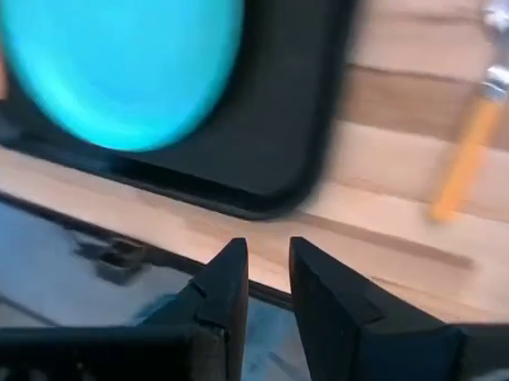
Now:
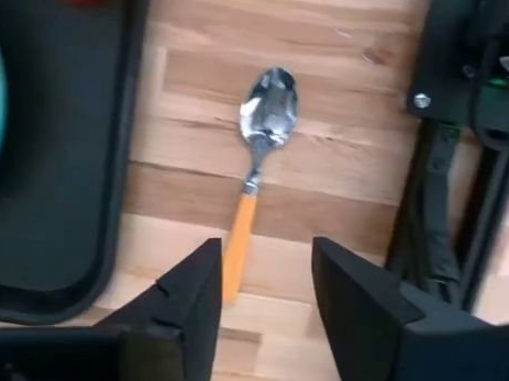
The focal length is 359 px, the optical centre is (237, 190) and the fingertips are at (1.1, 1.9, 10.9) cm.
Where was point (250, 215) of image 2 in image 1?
[487, 125]
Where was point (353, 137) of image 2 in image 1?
out of view
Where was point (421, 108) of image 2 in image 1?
out of view
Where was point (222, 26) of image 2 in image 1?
out of view
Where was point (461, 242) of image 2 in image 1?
out of view
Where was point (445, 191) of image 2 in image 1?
out of view
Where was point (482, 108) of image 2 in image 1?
out of view
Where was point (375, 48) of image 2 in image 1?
out of view
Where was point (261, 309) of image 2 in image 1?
[479, 232]
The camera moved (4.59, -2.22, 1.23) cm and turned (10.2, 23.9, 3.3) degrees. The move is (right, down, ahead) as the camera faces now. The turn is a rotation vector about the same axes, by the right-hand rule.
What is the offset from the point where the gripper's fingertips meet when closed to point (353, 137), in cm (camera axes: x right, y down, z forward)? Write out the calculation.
In image 1: out of view, so can't triangulate
Depth by eye ≈ 27.9 cm
Right of the camera = (x − centre x) × depth / focal length = (353 − 237) × 27.9 / 359 = 9.0 cm
Down from the camera = (y − centre y) × depth / focal length = (137 − 190) × 27.9 / 359 = -4.1 cm
Offset = (right, down, depth) − fingertips = (9.0, -4.1, 27.9) − (1.1, 1.9, 10.9) = (7.9, -6.0, 17.0) cm
Would closing now pinch that exact spot? no
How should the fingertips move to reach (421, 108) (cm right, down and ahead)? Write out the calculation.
In image 1: out of view, so can't triangulate
Depth by eye ≈ 25.4 cm
Right of the camera = (x − centre x) × depth / focal length = (421 − 237) × 25.4 / 359 = 13.0 cm
Down from the camera = (y − centre y) × depth / focal length = (108 − 190) × 25.4 / 359 = -5.8 cm
Offset = (right, down, depth) − fingertips = (13.0, -5.8, 25.4) − (1.1, 1.9, 10.9) = (11.9, -7.7, 14.5) cm
Would closing now pinch that exact spot? no
